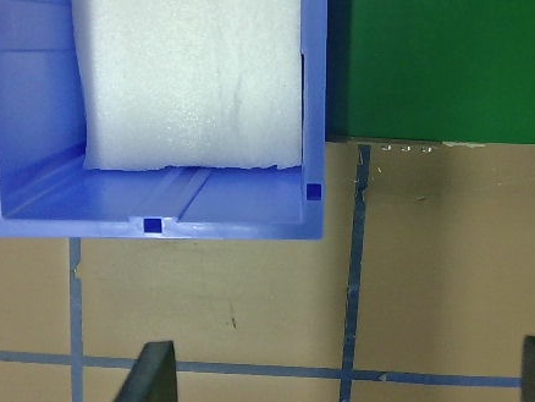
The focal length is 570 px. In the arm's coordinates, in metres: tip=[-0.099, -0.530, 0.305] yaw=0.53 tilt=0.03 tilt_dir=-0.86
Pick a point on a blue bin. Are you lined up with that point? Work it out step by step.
Blue bin: at (37, 190)
Where the gripper would land: (321, 203)
Error right in the picture ≈ -0.184 m
Error up in the picture ≈ 0.004 m
Picture right, in the arm's axes = (cos(yaw), sin(yaw)) = (cos(0.53), sin(0.53)) = (0.863, 0.506)
Picture up, in the arm's axes = (-sin(yaw), cos(yaw)) = (-0.506, 0.863)
Move = error right × picture right + error up × picture up = -0.184 × (0.863, 0.506) + 0.004 × (-0.506, 0.863) = (-0.161, -0.090) m
Goal = tip + move = (-0.099, -0.530) + (-0.161, -0.090) = (-0.260, -0.620) m
Length of the move = √((-0.161)² + (-0.090)²) = 0.184 m
Lined up (within 0.02 m)? 0.184 ≥ 0.02, so no
